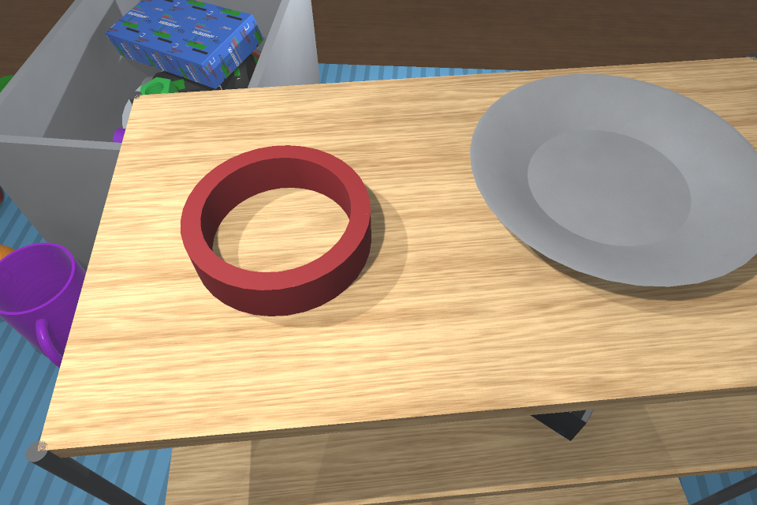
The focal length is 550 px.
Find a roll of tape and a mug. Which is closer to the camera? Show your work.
Roll of tape: pixel (259, 179), depth ≈ 30.9 cm
Mug: pixel (35, 286), depth ≈ 62.2 cm
Comparison: 30.9 < 62.2
Closer to the camera: roll of tape
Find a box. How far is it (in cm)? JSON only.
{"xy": [187, 38], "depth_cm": 63.4}
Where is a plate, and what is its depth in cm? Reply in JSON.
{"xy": [619, 179], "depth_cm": 31.5}
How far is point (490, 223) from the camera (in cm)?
30.2
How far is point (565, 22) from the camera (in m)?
2.111
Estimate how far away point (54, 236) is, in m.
0.633
